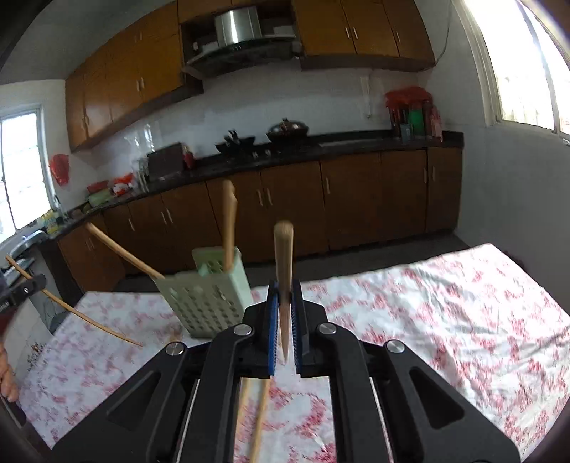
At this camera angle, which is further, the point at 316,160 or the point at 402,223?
the point at 402,223

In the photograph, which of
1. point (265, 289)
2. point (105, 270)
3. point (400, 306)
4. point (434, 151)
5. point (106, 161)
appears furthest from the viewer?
point (106, 161)

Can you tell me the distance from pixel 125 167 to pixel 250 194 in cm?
166.1

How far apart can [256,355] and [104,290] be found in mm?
2108

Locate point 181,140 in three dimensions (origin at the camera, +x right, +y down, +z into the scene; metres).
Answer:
(-0.968, -0.858, 1.780)

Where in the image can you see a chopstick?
(283,256)

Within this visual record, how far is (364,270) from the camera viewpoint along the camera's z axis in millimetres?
1380

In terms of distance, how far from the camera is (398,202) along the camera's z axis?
140.3cm

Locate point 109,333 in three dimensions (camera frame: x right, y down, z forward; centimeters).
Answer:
(-39.5, 23.1, 33.6)

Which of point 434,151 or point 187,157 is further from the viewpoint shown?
point 187,157

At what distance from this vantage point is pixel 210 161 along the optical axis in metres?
1.832

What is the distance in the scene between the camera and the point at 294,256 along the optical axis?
161.4 cm

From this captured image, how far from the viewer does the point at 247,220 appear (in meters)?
1.485

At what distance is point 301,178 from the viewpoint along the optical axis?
136.0 cm

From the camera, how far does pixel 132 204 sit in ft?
4.733

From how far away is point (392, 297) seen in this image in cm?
35.3

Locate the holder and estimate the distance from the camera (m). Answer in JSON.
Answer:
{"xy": [207, 296], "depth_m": 0.282}

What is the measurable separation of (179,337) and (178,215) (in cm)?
131.6

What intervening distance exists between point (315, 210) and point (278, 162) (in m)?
0.398
